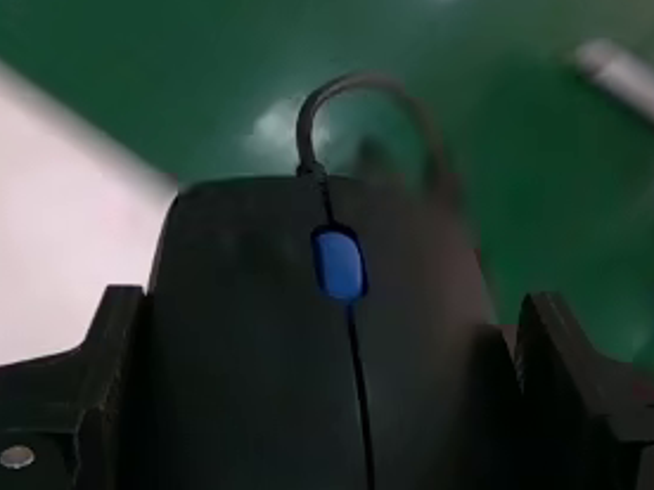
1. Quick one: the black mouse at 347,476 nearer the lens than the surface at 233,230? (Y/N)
Y
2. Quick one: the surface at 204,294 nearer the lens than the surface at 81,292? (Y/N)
Y
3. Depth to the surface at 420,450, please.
0.128 meters
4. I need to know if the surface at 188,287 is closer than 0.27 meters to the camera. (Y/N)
Y
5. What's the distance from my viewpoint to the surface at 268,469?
0.124 meters
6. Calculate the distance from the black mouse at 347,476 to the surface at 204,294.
0.034 meters
